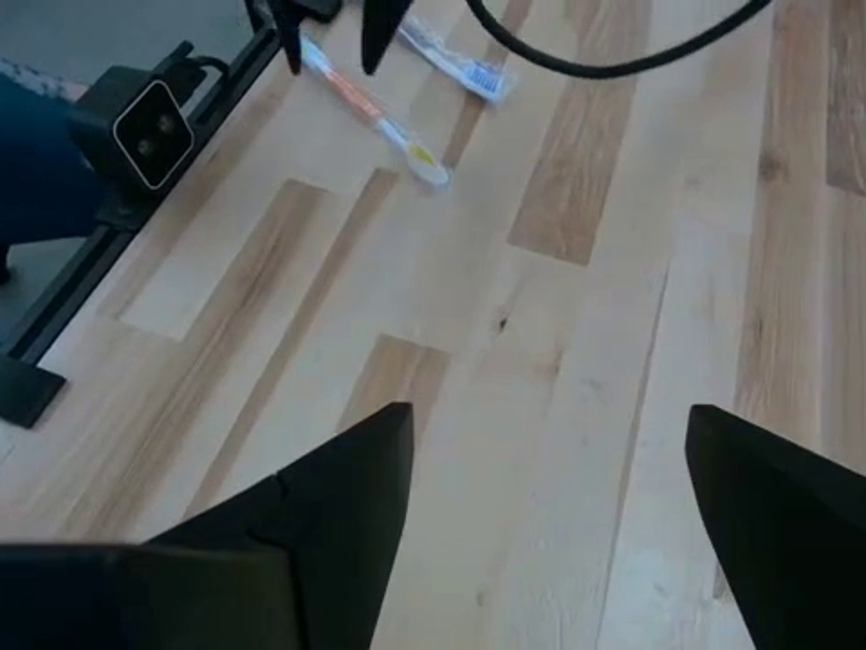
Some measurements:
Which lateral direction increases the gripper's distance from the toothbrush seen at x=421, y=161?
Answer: Right
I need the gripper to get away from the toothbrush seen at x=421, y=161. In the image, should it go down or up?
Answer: Down
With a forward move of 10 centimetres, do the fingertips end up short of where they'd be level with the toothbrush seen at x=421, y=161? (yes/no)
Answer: Yes
